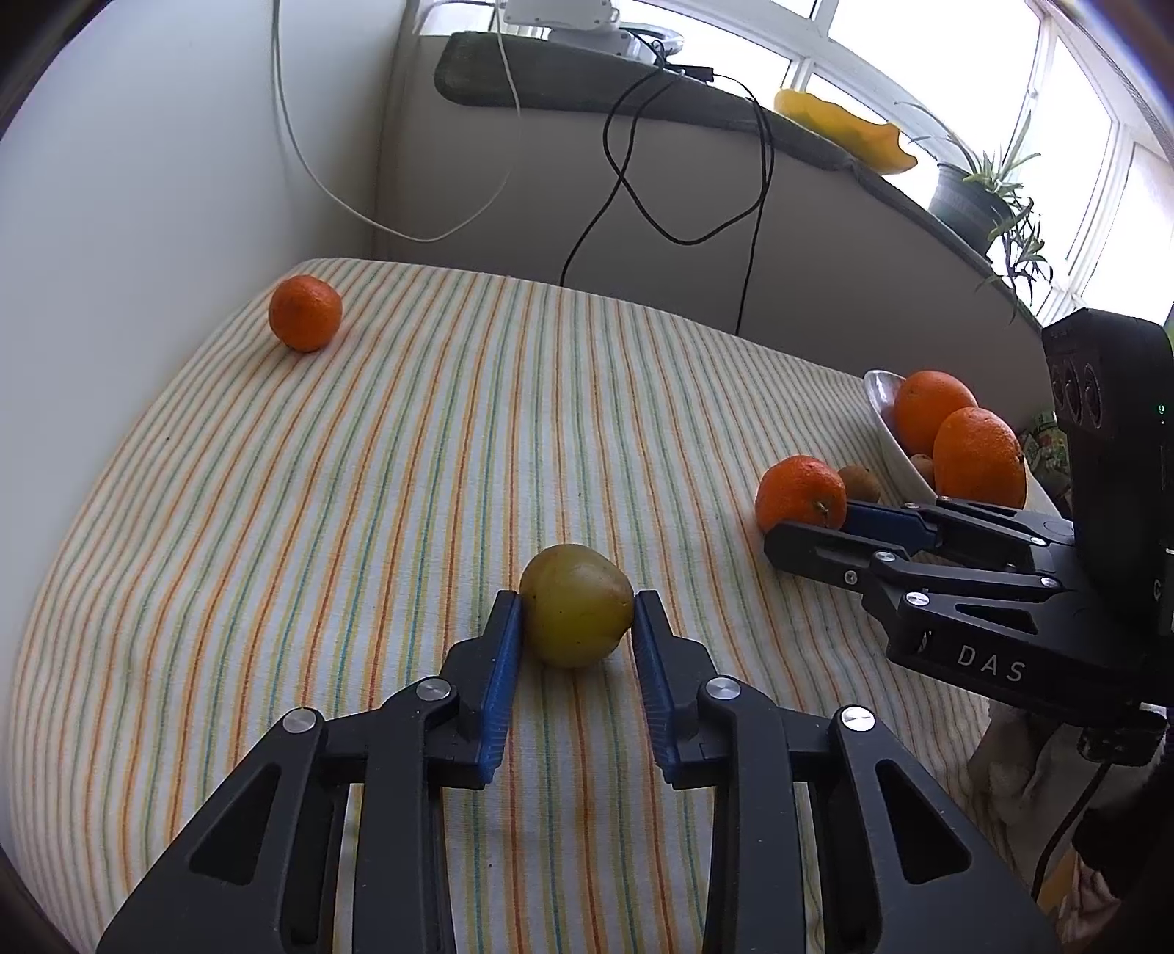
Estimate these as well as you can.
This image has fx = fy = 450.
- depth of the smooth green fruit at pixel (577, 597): 10.9 cm
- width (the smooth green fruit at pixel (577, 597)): 2.8 cm
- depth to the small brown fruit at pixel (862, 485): 18.3 cm
